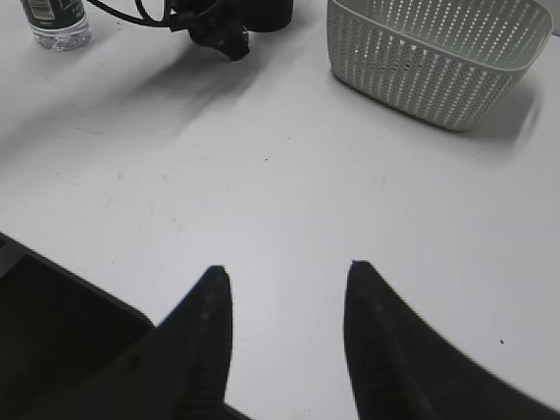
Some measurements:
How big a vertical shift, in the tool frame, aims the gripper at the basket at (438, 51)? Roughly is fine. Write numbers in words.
up by seventeen millimetres
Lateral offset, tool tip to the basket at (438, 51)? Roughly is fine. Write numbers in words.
right by one hundred thirty-six millimetres
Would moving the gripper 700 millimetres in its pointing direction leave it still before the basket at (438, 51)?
no
